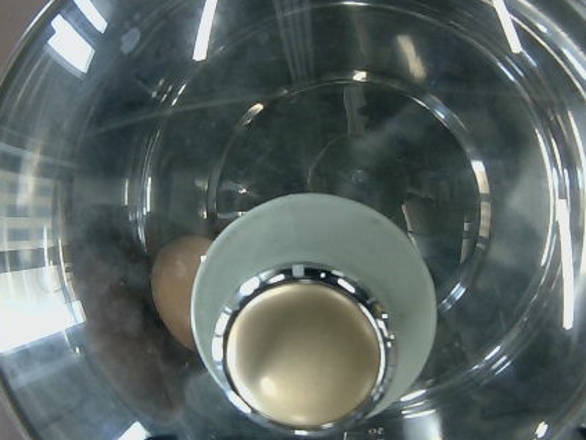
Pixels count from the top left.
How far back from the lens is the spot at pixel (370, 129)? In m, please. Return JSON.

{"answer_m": 0.299}

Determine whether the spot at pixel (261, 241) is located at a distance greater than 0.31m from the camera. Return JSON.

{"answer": false}

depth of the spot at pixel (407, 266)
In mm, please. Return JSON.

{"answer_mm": 166}

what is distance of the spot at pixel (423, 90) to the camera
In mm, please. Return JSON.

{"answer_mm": 283}

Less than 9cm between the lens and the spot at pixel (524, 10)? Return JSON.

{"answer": false}

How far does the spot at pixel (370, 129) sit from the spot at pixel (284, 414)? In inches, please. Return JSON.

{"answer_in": 6.9}

